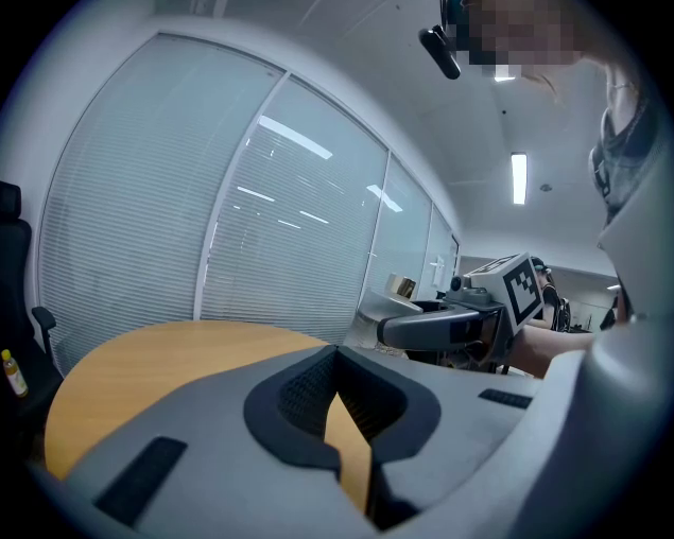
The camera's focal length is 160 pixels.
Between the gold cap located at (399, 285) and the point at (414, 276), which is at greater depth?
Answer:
point at (414, 276)
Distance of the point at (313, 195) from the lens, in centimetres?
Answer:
92.8
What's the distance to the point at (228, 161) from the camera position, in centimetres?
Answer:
62.2
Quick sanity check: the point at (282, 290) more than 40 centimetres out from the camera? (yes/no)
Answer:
yes
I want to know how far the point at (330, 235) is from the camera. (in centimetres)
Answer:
104.0
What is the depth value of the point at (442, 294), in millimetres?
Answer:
1932
